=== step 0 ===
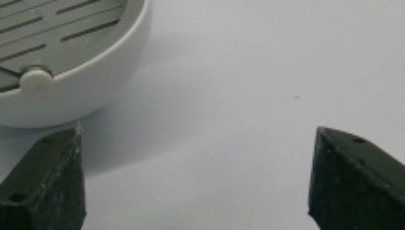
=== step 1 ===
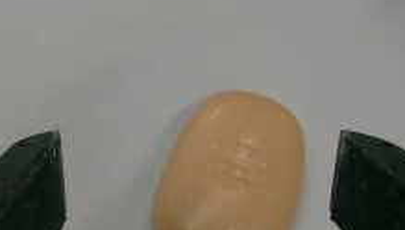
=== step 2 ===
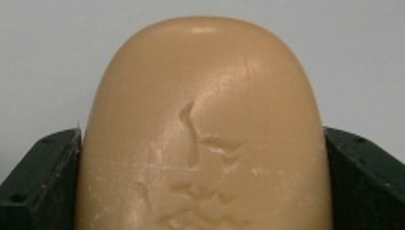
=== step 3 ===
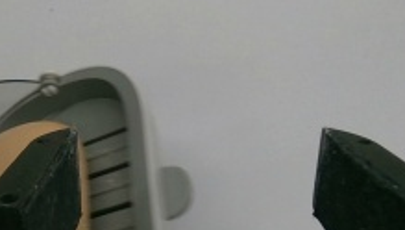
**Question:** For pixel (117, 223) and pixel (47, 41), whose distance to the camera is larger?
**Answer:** pixel (47, 41)

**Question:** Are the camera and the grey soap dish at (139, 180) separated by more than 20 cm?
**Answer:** no

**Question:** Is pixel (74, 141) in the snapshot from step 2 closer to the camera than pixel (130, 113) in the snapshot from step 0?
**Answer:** yes

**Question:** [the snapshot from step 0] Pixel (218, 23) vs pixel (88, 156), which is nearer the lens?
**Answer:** pixel (88, 156)

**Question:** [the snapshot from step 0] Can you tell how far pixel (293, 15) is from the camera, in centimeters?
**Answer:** ~24 cm

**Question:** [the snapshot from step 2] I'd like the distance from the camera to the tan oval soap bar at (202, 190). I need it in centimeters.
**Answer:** ~8 cm

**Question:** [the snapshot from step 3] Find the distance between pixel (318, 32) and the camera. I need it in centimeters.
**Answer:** ~29 cm

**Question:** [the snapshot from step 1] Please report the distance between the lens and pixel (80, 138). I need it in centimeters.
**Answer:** ~20 cm

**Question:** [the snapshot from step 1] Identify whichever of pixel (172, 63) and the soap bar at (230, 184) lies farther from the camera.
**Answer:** pixel (172, 63)

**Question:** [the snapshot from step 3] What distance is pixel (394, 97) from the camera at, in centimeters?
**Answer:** ~26 cm

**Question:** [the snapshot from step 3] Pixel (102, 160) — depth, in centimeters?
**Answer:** ~16 cm

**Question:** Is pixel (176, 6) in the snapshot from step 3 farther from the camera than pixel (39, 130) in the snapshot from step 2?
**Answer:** yes

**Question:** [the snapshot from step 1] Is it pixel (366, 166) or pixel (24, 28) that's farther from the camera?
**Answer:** pixel (24, 28)

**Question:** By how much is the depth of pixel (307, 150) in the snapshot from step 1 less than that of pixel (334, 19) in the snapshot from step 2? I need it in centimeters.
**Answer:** 12 cm

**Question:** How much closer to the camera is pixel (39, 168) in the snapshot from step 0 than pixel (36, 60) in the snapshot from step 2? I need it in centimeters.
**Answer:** 19 cm

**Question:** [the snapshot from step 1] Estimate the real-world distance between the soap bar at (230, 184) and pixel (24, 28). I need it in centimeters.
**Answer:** ~16 cm

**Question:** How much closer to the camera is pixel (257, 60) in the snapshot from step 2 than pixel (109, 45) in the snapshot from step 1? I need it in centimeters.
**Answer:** 14 cm

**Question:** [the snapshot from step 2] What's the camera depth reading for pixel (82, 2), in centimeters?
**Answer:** ~31 cm

